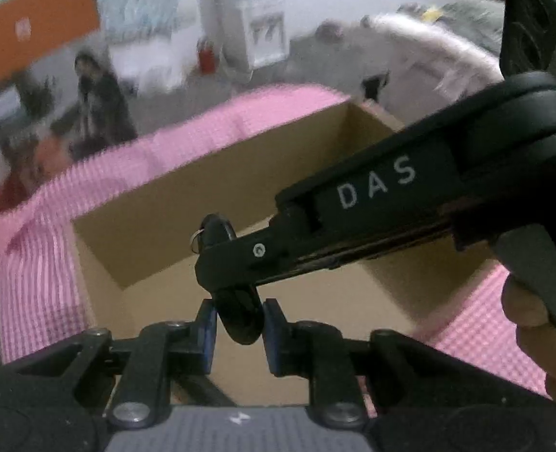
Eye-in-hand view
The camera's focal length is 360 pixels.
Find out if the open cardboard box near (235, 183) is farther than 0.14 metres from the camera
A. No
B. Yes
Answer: B
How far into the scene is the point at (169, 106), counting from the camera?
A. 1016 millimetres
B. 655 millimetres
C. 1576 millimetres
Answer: C
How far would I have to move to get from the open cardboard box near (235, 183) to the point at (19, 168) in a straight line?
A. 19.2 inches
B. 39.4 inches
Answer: B
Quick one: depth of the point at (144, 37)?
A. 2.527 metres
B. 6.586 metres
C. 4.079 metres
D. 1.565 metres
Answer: D
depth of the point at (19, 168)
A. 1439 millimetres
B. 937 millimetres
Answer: B
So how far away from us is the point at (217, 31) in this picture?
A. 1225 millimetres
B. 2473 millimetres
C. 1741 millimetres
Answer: C
